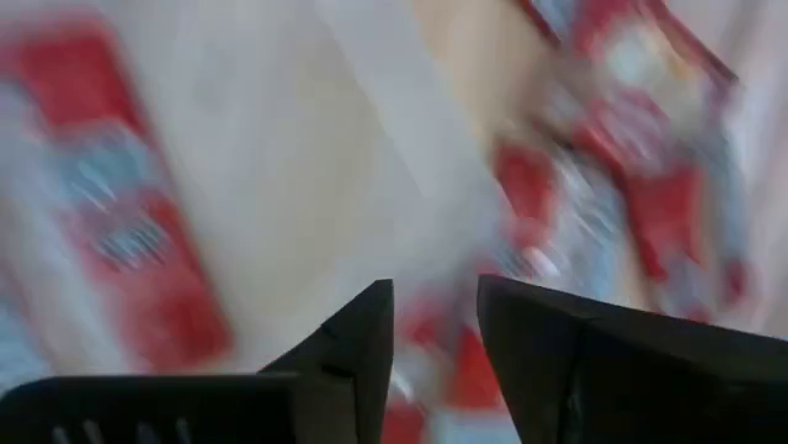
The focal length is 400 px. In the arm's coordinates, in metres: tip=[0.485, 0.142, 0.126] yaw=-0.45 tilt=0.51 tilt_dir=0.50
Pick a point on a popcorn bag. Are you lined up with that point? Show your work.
Popcorn bag: at (105, 271)
Going straight down, the gripper lands at: (434, 296)
Offset right in the image: about -0.118 m
Offset up in the image: about 0.004 m
Image right, in the arm's axes = (cos(yaw), sin(yaw)) = (cos(-0.45), sin(-0.45)) = (0.900, -0.435)
Image up, in the arm's axes = (-sin(yaw), cos(yaw)) = (0.435, 0.900)
Move = offset right * image right + offset up * image up = -0.118 * (0.900, -0.435) + 0.004 * (0.435, 0.900) = (-0.104, 0.055) m
Goal = tip + move = (0.485, 0.142) + (-0.104, 0.055) = (0.381, 0.197) m
Distance to move = sqrt((-0.104)^2 + 0.055^2) = 0.118 m
Lined up (within 0.02 m)? 0.118 >= 0.02, so no
